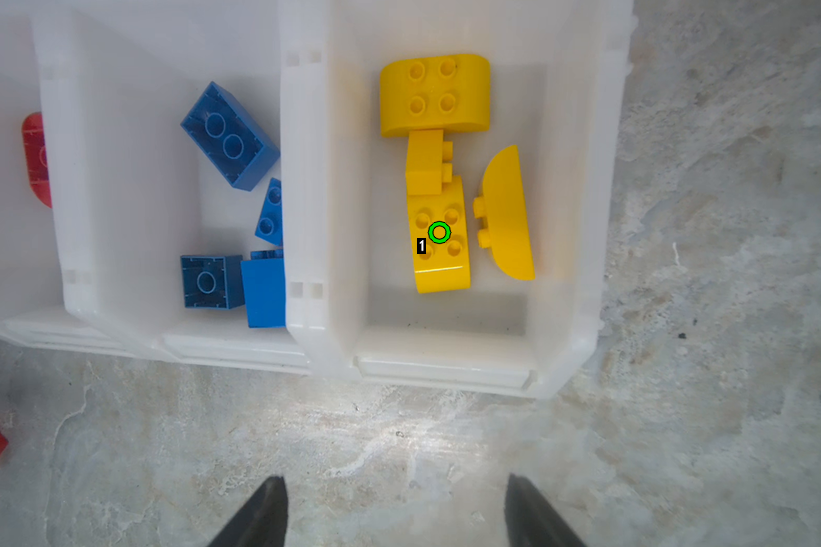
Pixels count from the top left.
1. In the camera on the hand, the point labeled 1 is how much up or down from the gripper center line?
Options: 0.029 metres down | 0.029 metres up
0.029 metres up
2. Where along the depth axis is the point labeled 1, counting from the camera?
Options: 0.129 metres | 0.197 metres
0.197 metres
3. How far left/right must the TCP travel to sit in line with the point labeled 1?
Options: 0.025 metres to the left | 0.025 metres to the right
0.025 metres to the right
